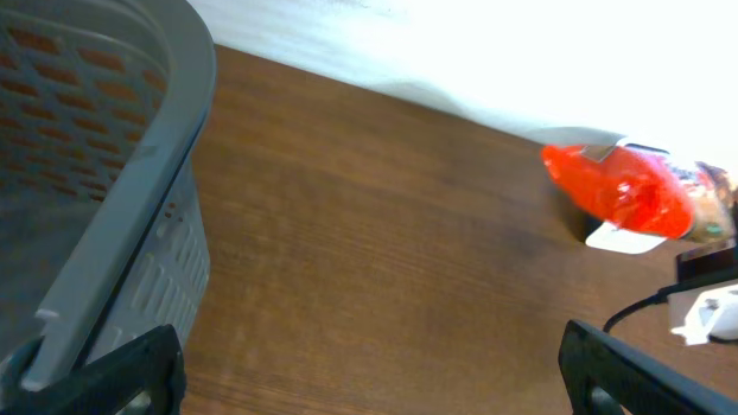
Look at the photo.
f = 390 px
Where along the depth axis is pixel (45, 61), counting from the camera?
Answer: ~23.4cm.
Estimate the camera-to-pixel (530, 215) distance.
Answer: ~50.6cm.
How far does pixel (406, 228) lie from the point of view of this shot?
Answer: ~46.8cm.
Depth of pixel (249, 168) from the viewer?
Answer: ~46.7cm.
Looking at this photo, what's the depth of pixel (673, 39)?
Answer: ~39.2cm.
